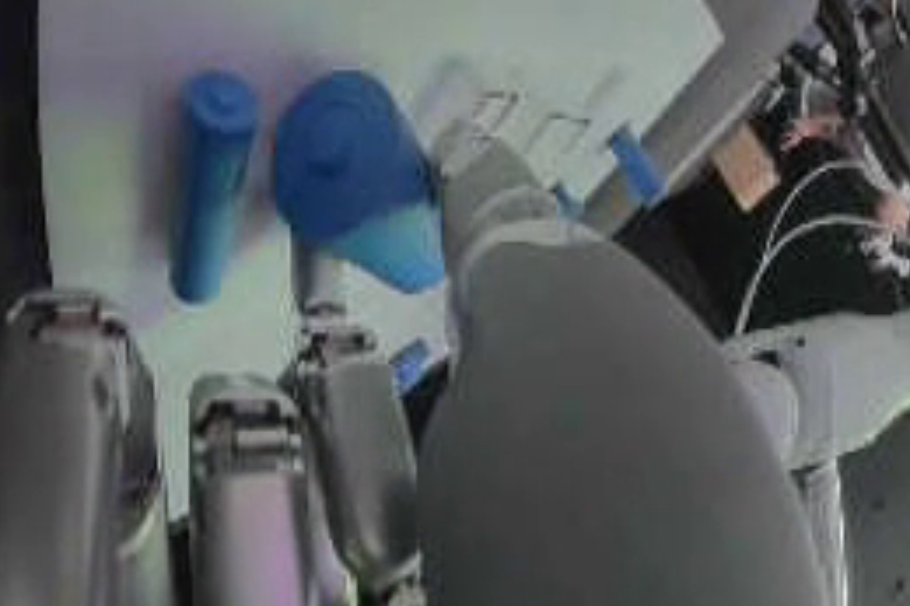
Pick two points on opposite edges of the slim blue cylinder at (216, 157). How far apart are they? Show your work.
True size ≈ 4.7 cm
Opposite edges: (206, 301), (223, 70)
Size in pixels = √((223 − 206)² + (301 − 70)²) = 232 px
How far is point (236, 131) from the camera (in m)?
0.079
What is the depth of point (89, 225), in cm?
8.9
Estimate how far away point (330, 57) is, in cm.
10.2
